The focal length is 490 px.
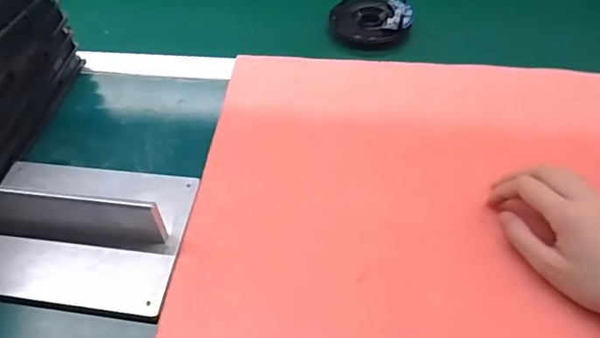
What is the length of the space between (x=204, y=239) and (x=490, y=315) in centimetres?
23.8

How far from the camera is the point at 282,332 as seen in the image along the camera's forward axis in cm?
38.0

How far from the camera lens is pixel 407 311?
0.388 meters

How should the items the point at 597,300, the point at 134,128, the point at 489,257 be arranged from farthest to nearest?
the point at 134,128
the point at 489,257
the point at 597,300

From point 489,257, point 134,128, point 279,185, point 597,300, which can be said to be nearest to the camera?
point 597,300

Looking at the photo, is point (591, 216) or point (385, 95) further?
point (385, 95)

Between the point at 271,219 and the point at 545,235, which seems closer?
the point at 545,235

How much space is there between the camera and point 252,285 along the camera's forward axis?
405 mm

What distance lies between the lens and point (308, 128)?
528 mm

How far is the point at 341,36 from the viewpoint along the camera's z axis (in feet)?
2.037

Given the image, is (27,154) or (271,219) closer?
(271,219)

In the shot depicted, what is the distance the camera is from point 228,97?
21.42 inches

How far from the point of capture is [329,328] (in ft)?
1.251

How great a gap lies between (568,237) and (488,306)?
78 millimetres

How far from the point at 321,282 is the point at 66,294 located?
8.40 inches

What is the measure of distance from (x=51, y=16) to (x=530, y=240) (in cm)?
53.3

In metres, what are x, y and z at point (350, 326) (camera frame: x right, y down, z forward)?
(0.038, 0.121, 0.383)

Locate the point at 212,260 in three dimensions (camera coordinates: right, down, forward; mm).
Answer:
(-76, 79, 418)

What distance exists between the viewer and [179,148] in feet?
1.657

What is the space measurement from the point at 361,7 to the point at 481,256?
14.75 inches

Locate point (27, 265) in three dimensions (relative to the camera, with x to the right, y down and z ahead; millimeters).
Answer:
(-240, 85, 417)

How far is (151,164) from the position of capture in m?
0.496

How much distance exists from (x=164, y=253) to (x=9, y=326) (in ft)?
0.597
